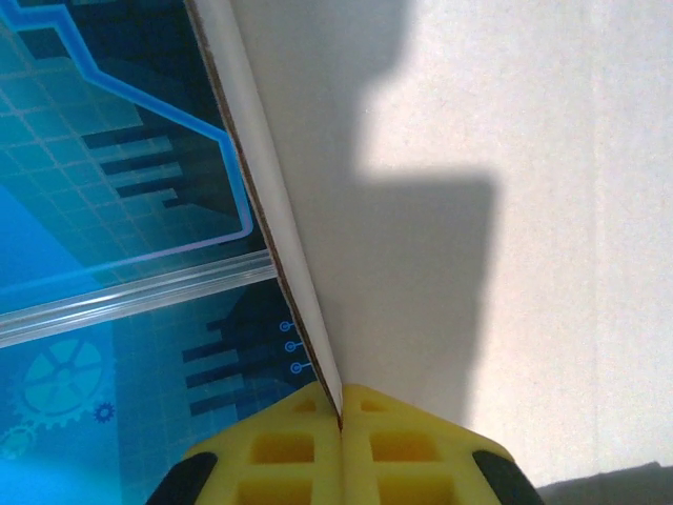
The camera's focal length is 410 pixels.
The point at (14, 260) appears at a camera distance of 570 mm.
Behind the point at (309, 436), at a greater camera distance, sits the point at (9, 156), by 368 mm.
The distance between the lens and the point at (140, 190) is 535 mm.
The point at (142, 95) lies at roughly 427 mm from the camera.
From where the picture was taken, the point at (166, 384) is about 641 mm away.
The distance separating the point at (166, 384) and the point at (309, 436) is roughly 651 mm.
